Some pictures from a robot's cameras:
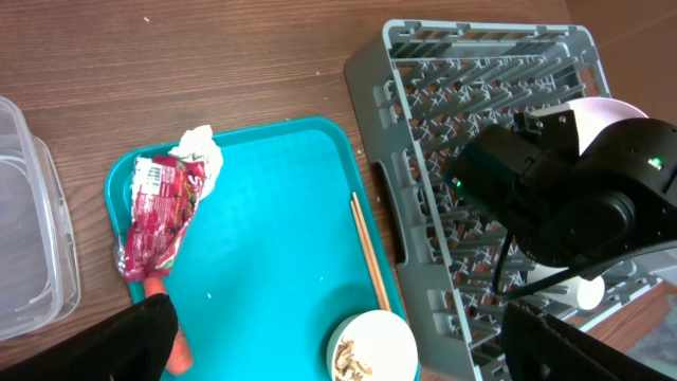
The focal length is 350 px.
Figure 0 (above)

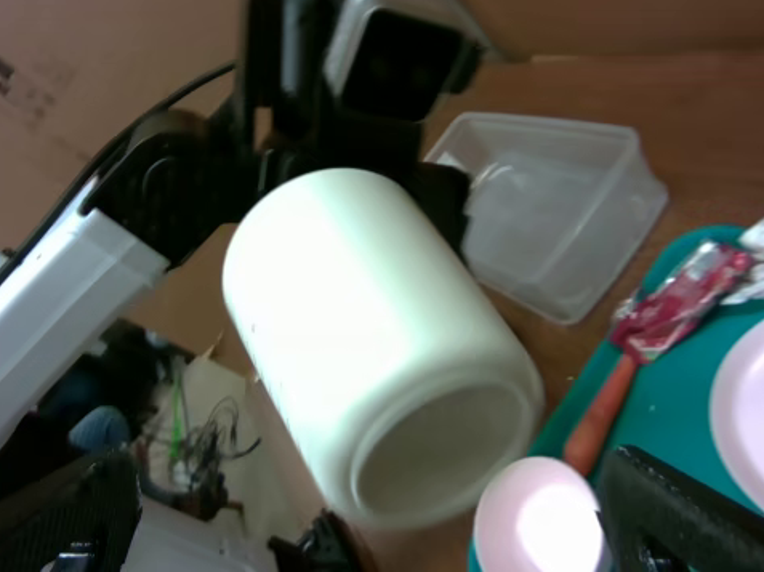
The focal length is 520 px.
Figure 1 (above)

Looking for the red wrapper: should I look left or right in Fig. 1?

Right

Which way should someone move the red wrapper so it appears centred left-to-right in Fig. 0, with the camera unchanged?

Right

